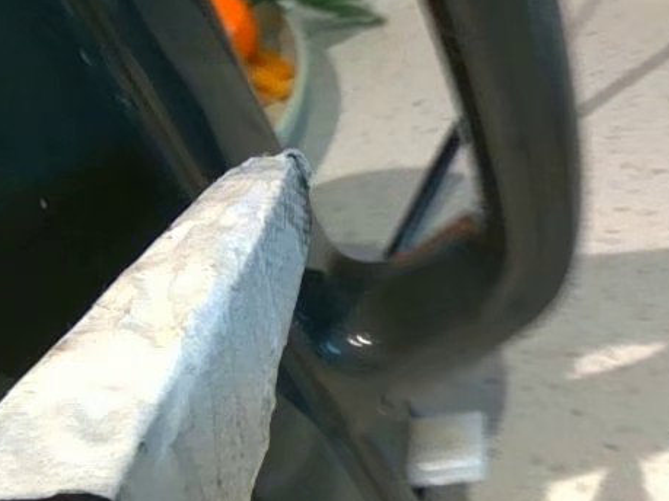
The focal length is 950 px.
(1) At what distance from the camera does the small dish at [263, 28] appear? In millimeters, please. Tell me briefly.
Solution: About 416 mm.
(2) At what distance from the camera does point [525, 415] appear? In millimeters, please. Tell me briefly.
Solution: About 283 mm.
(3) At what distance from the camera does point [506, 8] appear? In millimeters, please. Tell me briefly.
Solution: About 132 mm.
